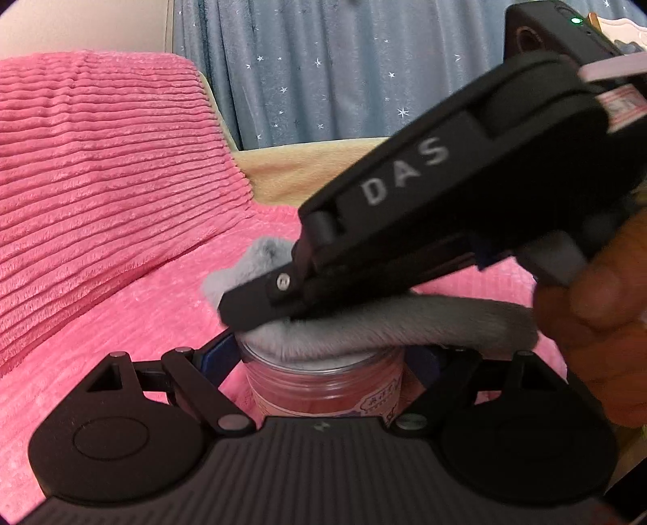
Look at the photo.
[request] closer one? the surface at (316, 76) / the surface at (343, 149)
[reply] The surface at (343, 149).
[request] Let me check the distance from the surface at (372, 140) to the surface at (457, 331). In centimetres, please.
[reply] ~54 cm.
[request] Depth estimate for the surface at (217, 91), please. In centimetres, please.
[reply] ~70 cm.
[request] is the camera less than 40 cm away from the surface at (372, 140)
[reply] No.
